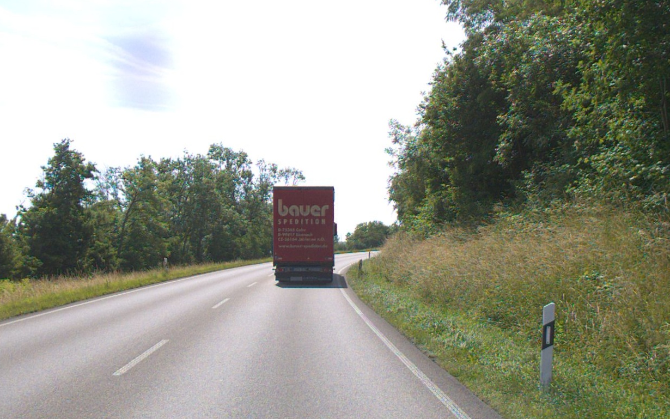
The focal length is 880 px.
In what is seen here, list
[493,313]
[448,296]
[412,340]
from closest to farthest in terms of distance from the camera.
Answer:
[412,340] → [493,313] → [448,296]

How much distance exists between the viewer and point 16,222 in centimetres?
7089

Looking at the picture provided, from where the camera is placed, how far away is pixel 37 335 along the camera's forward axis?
1527cm

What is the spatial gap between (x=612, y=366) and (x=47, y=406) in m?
7.05

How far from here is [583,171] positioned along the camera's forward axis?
76.0ft

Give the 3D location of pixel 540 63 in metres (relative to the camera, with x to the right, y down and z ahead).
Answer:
(6.12, -4.15, 26.71)

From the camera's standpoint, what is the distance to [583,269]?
15772mm

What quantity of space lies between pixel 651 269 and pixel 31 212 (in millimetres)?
64968

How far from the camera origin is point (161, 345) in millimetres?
13848

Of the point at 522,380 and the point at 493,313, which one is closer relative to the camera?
the point at 522,380

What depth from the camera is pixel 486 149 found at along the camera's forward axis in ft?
103

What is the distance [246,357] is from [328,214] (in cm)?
2375

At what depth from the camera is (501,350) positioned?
12540 mm

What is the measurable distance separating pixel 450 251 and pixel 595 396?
18.1 metres

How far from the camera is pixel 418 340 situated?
14901 mm

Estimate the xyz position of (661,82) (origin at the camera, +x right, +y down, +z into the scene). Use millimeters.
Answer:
(6904, -2557, 18986)

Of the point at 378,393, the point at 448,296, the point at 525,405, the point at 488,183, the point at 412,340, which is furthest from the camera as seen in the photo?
the point at 488,183

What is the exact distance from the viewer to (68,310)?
862 inches

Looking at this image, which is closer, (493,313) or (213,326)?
(213,326)

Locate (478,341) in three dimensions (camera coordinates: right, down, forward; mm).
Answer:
(2187, 1925, 13444)

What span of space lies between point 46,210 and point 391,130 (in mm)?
35984

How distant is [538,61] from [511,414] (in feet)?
67.4

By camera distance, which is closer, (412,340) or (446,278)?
(412,340)
